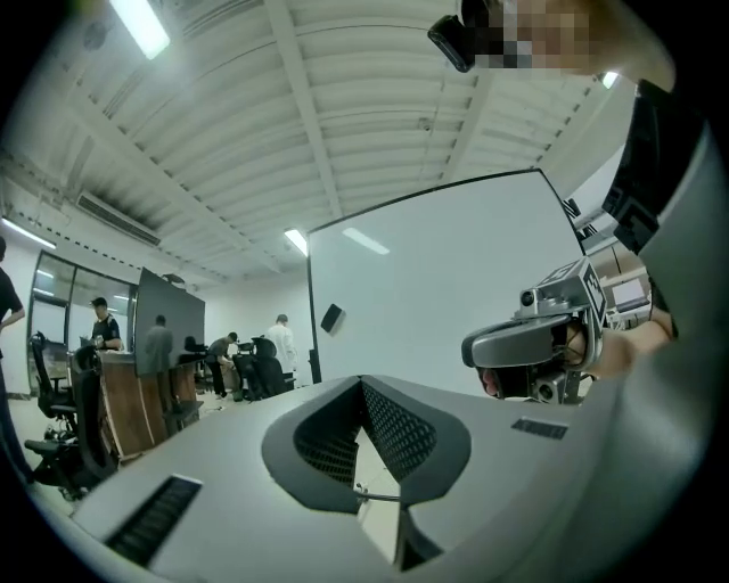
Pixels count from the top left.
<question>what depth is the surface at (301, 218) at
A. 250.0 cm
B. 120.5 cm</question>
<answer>A</answer>
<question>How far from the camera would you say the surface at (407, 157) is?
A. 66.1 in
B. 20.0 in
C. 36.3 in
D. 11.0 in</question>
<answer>A</answer>
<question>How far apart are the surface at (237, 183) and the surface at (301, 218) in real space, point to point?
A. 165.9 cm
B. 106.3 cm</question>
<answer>B</answer>
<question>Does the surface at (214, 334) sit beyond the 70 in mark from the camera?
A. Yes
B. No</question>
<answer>A</answer>
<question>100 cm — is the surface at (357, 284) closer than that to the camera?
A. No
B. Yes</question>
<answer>B</answer>
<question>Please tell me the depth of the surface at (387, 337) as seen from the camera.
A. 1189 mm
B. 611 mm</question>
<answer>B</answer>
